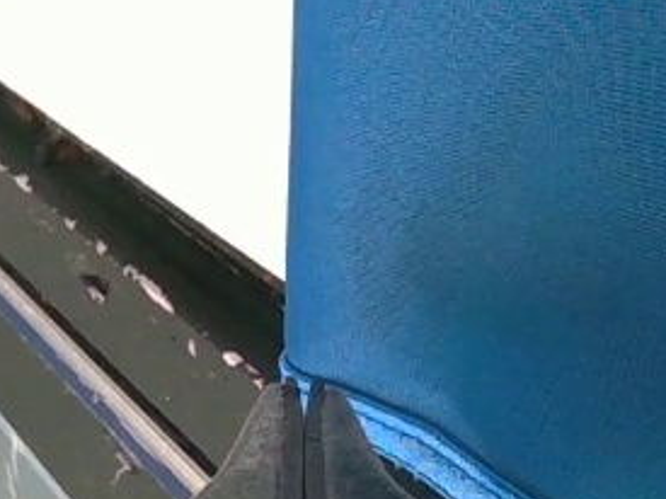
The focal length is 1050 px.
depth diff the spot at (226,224) - the spot at (604,81): 0.12 m
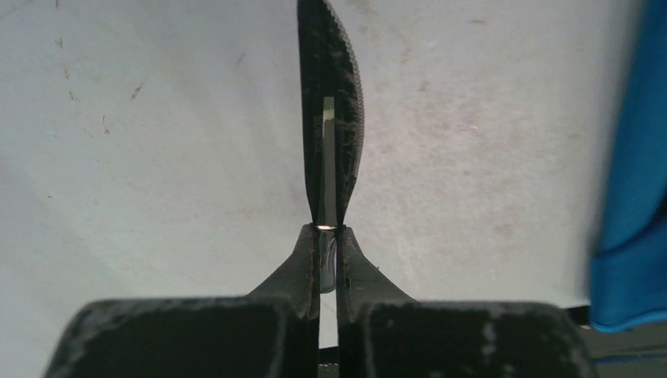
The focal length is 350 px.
depth diff the spot at (62,321) - the spot at (579,102): 0.12 m
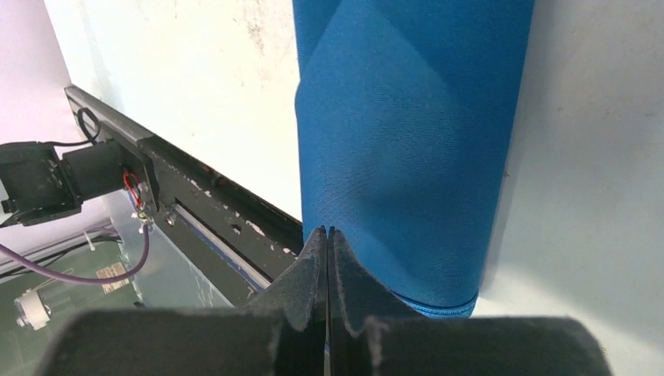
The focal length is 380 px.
depth diff the spot at (103,11) - the spot at (589,58): 0.27 m
